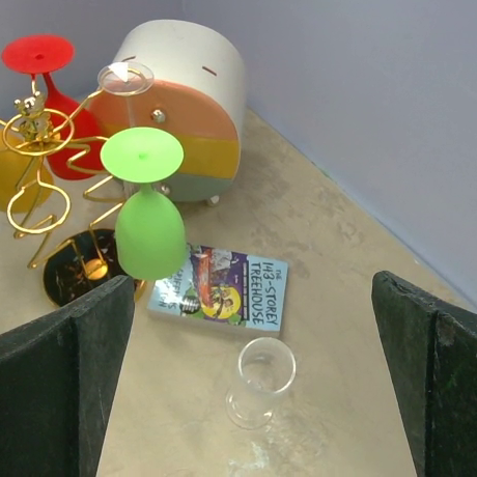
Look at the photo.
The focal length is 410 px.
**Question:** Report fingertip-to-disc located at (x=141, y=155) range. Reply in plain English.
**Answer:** It's 27.1 cm.

